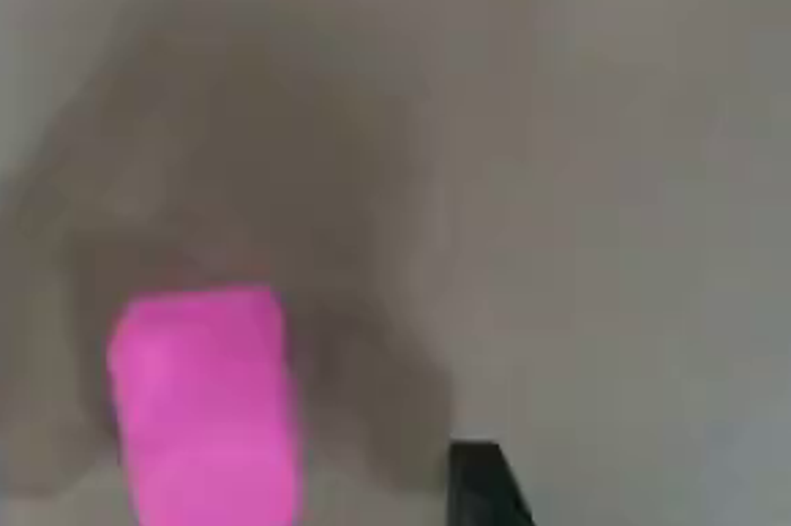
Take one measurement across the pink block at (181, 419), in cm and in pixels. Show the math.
True size: about 2.4 cm
Edges: (118, 428), (293, 404)
Size in the image = sqrt((293 - 118)^2 + (428 - 404)^2) = 177 px
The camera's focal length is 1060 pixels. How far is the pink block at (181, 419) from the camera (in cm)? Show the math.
Depth = focal length * true size / size in the image = 1060 * 2.4 / 177 = 14.4 cm
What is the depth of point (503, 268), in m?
0.147
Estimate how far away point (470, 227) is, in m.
0.146
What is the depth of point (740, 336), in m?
0.147
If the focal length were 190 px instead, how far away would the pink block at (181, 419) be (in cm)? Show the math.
Depth = focal length * true size / size in the image = 190 * 2.4 / 177 = 2.6 cm
